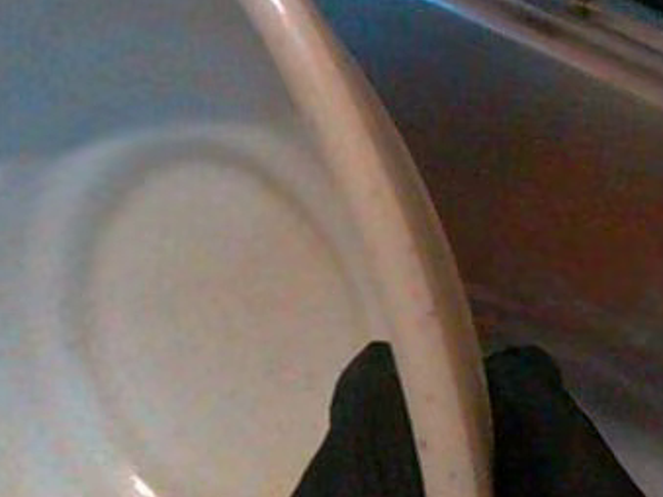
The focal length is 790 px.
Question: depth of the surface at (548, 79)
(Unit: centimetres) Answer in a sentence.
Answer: Along the camera's viewing axis, the surface at (548, 79) is 30.1 cm out.

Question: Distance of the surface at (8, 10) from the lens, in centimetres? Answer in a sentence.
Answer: From the viewpoint of this photo, the surface at (8, 10) is 12.1 cm away.

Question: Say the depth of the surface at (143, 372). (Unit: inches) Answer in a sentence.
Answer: The surface at (143, 372) is at a depth of 5.8 in.

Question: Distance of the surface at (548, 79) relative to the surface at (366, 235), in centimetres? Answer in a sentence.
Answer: The 3D distance between the surface at (366, 235) and the surface at (548, 79) comes to 26.2 cm.

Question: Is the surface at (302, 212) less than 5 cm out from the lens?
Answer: no

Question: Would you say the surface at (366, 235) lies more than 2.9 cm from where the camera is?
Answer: yes

